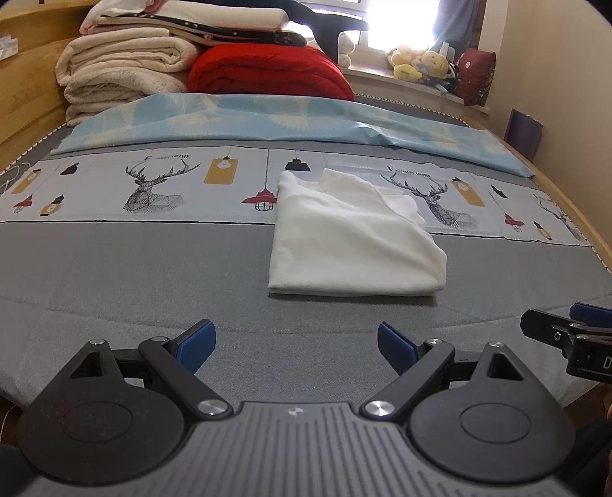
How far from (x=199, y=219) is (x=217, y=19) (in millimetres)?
831

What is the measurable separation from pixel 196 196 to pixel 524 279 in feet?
2.144

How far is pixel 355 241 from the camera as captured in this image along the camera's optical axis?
1.251 feet

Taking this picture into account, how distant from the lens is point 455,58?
1.421 m

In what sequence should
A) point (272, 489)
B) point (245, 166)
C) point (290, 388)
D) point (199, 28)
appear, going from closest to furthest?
1. point (272, 489)
2. point (290, 388)
3. point (245, 166)
4. point (199, 28)

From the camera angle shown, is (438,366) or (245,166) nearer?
(438,366)

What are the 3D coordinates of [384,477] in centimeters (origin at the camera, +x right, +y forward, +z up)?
(1.6, 3.9, -4.1)

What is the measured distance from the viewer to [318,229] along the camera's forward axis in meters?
0.385

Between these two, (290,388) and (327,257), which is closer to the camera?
(290,388)

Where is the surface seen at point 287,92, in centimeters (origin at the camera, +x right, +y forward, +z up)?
(-4.0, 83.7, 54.5)

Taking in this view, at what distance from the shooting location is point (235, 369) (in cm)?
27.8

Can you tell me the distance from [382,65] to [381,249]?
1895mm

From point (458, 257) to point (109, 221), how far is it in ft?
2.063

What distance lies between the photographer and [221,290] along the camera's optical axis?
1.156 feet

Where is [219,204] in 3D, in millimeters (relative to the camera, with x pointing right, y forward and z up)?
(-143, 489, 93)

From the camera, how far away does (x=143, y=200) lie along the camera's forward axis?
0.478 m

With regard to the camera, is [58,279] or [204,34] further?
[204,34]

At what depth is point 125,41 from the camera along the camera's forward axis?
665mm

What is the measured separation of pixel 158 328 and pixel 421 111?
155.3 centimetres

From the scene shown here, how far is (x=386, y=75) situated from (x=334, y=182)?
1201 millimetres

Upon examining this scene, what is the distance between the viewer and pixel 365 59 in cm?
175.9

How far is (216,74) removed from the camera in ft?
2.521

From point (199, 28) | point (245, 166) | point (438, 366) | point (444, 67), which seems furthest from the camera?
point (444, 67)
